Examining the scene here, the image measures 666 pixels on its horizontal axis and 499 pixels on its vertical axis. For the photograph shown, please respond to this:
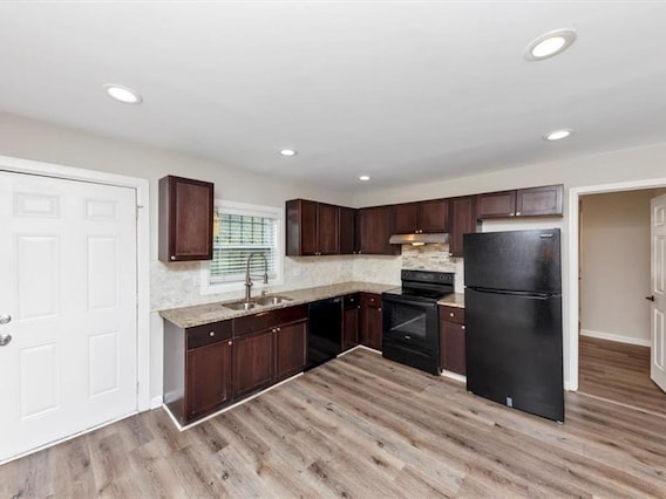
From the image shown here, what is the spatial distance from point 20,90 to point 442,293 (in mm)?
4159

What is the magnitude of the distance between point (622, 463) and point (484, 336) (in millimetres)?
1169

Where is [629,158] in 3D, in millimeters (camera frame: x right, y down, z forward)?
(2803, -859, 2604)

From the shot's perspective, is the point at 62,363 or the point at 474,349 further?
the point at 474,349

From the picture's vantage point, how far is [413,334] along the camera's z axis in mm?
3490

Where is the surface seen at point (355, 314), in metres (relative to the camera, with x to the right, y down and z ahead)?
(0.34, 0.96, 4.15)

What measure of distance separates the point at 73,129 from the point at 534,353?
14.1ft

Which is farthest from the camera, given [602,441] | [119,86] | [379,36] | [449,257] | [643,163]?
[449,257]

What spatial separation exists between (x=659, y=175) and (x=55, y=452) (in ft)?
17.9

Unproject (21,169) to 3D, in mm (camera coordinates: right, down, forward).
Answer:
(-2217, -572, 2042)

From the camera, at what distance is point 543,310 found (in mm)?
2453

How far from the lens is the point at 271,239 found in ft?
12.5

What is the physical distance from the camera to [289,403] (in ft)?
9.00

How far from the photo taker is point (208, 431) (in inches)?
92.0

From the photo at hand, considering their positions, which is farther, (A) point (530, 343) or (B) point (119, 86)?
(A) point (530, 343)

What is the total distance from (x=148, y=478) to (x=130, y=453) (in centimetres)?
35

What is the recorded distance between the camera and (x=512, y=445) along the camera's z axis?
2.14 meters

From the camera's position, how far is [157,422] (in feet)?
8.10

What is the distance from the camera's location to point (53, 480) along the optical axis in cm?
185

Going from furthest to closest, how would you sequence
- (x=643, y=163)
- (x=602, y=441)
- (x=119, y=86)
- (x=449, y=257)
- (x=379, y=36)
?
(x=449, y=257) > (x=643, y=163) > (x=602, y=441) > (x=119, y=86) > (x=379, y=36)

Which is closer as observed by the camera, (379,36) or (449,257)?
(379,36)

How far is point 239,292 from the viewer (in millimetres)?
3384

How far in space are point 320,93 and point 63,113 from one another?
5.96ft
